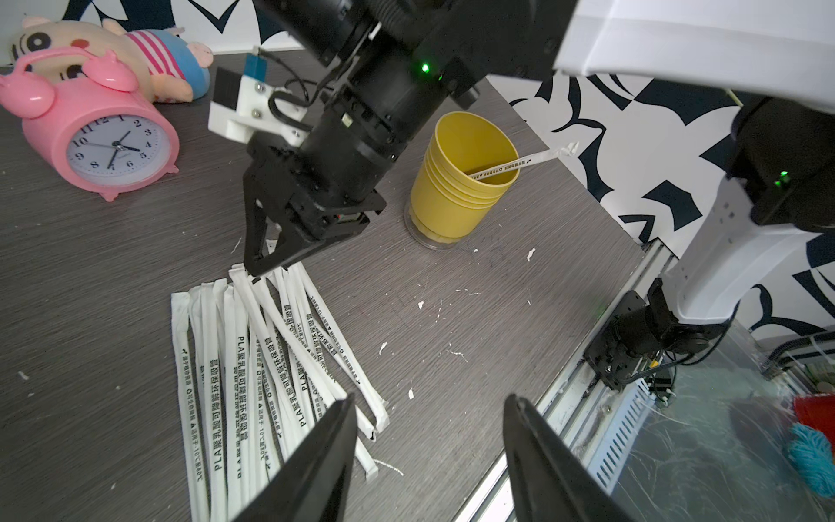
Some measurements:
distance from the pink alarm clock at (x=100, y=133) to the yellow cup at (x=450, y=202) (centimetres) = 36.3
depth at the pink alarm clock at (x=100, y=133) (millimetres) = 286
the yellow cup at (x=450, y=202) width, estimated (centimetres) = 10.7
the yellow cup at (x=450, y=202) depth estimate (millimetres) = 360
